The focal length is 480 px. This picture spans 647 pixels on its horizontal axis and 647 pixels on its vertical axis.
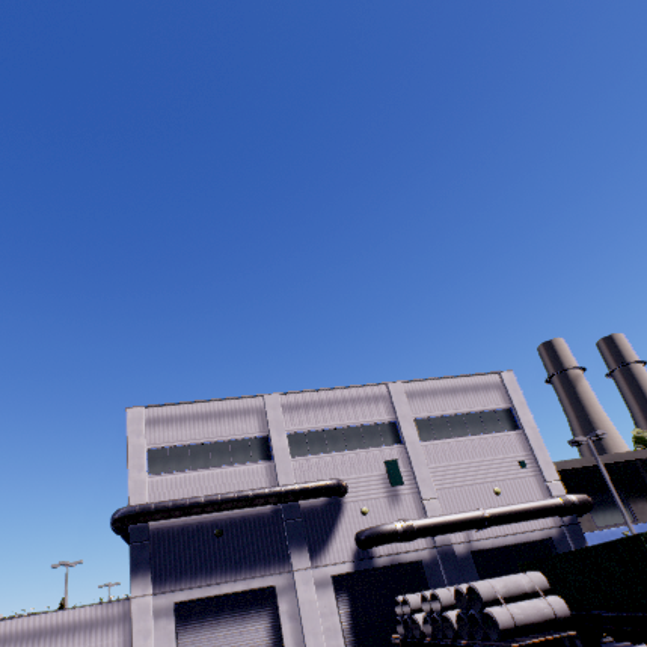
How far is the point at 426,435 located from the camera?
29.9m

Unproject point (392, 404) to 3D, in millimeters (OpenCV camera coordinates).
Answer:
(4193, 5485, 30278)

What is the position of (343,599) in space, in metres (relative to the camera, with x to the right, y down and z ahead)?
(0.97, 14.45, 23.65)

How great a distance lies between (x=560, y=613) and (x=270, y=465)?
15959mm

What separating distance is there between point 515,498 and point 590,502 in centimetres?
394

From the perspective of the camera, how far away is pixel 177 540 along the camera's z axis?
23.2 meters

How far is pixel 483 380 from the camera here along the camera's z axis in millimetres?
32946

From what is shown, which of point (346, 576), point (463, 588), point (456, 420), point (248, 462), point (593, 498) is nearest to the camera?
point (463, 588)

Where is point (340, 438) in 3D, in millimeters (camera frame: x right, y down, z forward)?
(895, 7222, 28528)

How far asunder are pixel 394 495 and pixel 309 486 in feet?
17.1

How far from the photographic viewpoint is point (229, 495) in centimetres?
2398

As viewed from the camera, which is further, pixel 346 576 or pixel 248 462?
pixel 248 462

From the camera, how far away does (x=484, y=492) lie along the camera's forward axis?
1119 inches

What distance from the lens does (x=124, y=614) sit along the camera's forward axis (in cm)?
2079

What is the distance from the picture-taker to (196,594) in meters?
22.0

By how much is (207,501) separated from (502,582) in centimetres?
1455

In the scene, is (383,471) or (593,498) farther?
(593,498)

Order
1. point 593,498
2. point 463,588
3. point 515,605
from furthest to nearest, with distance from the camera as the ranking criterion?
point 593,498, point 463,588, point 515,605

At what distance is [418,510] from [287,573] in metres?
8.24

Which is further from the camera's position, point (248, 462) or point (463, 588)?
point (248, 462)

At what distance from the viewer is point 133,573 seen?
2167cm

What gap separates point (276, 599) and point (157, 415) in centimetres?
1184

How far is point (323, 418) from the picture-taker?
94.7 ft
